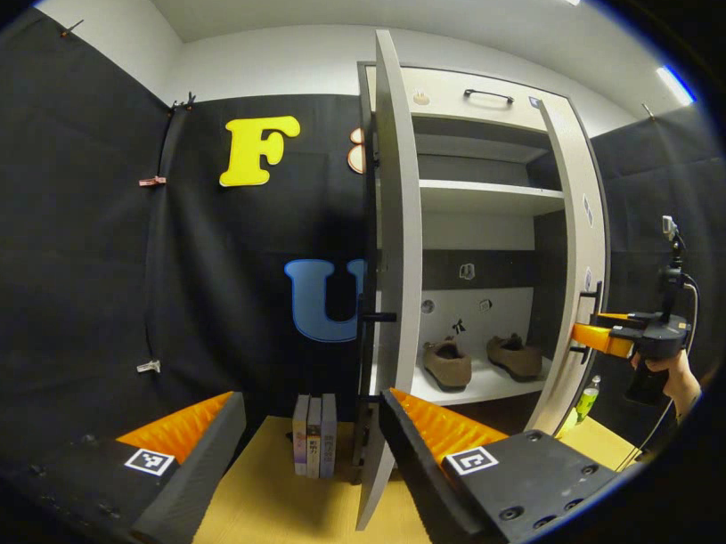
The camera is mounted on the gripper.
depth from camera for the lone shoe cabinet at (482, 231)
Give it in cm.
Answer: 75.7
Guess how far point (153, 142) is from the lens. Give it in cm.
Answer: 70.8
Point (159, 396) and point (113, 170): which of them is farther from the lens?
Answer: point (159, 396)
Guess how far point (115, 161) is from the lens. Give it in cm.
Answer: 53.6
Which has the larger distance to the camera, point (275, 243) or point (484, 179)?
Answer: point (275, 243)
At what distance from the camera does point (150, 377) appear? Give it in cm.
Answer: 70.3
